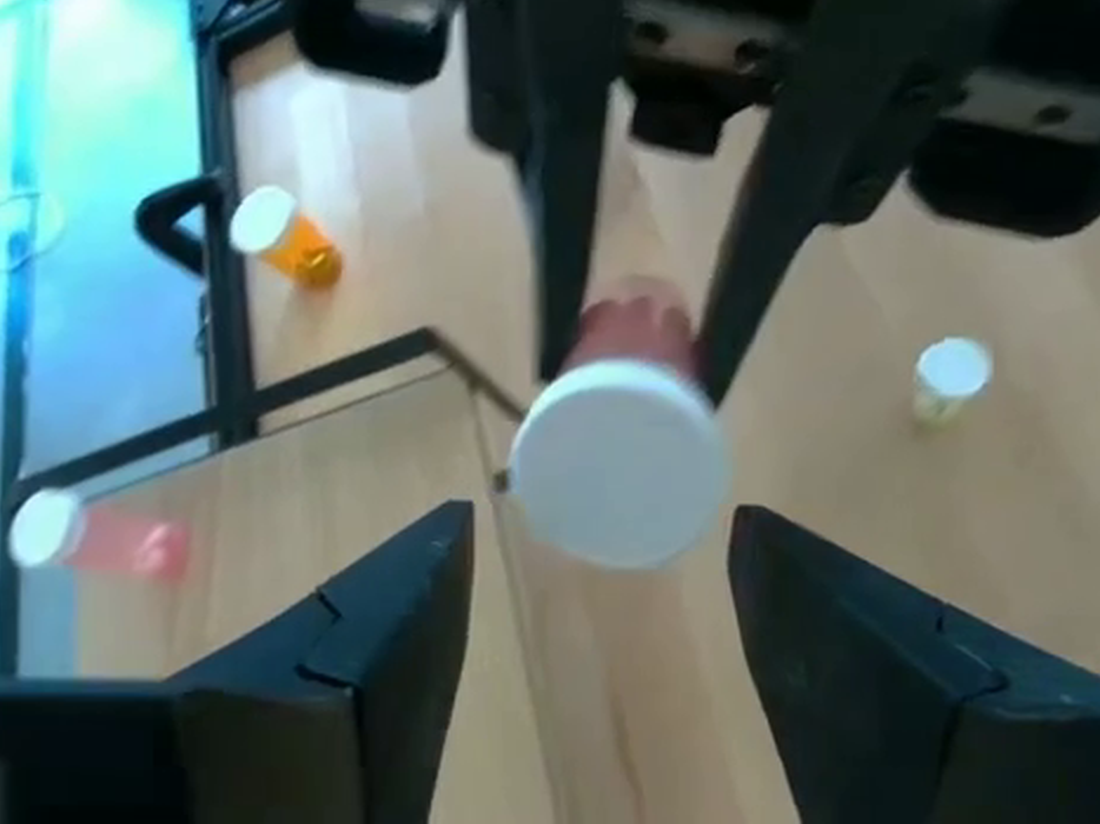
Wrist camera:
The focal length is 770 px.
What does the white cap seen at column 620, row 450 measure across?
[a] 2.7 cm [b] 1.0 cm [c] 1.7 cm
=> a
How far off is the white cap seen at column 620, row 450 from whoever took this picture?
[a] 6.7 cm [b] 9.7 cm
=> b
